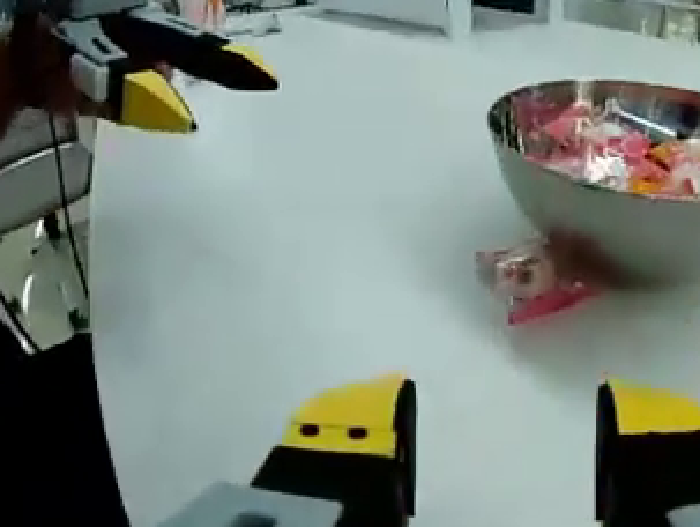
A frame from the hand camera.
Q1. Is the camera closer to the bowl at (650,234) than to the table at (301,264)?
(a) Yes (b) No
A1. (a)

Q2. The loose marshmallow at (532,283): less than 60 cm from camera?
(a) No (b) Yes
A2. (b)

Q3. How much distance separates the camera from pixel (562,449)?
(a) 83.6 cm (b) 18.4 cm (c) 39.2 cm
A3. (b)

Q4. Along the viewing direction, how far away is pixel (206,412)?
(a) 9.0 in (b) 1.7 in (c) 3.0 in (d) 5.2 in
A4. (a)

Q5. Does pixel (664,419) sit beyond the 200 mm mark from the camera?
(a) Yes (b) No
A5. (b)

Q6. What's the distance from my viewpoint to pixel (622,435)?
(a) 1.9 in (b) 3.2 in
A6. (b)

